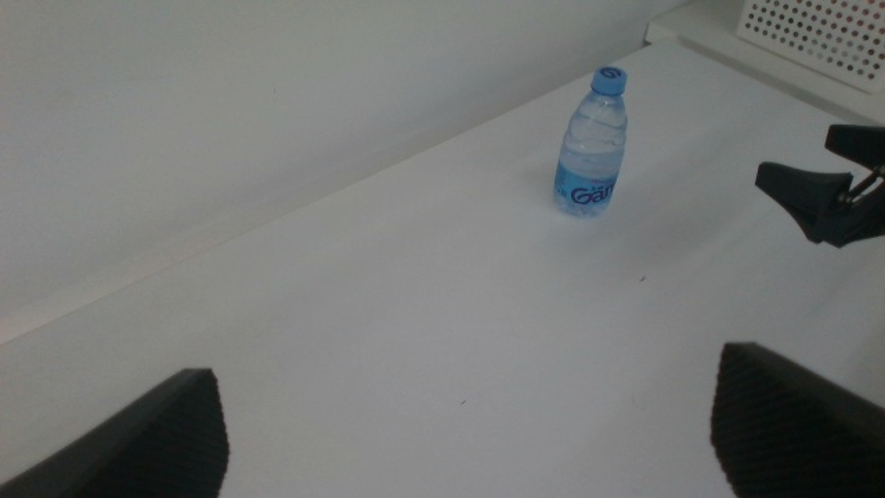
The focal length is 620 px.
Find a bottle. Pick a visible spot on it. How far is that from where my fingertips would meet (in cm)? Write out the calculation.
Where the fingertips would meet: pixel (468, 402), depth ≈ 11.9 cm
Bottle: pixel (592, 145), depth ≈ 62.4 cm
Ahead = object depth − fingertip depth = 62.4 − 11.9 = 50.5 cm
Right of the fingertips ≈ 13.9 cm
Down from the fingertips ≈ -13.5 cm
Distance = √(ahead² + right² + down²) = √(50.5² + 13.9² + (-13.5)²) = 54.1 cm
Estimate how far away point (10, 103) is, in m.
0.492
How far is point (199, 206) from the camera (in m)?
0.666
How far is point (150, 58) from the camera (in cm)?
54.4
